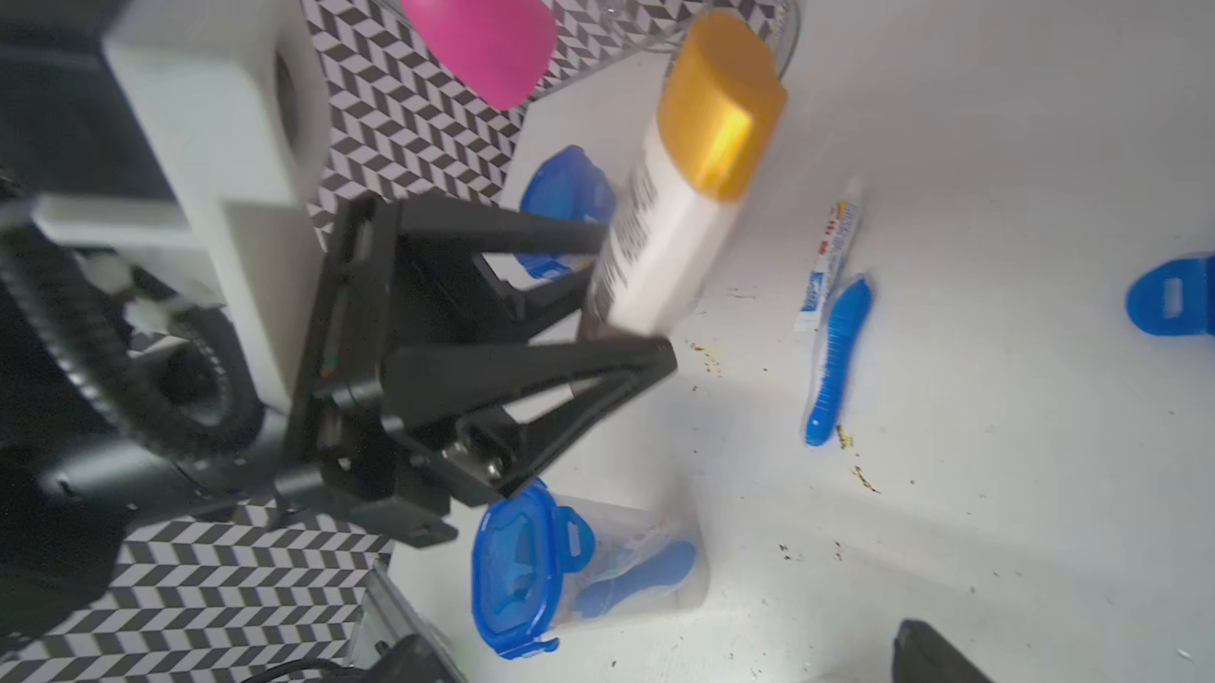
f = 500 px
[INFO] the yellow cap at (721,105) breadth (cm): 2.4
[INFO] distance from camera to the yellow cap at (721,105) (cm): 9.9
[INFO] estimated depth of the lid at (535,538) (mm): 269
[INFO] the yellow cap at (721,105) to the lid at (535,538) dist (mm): 226
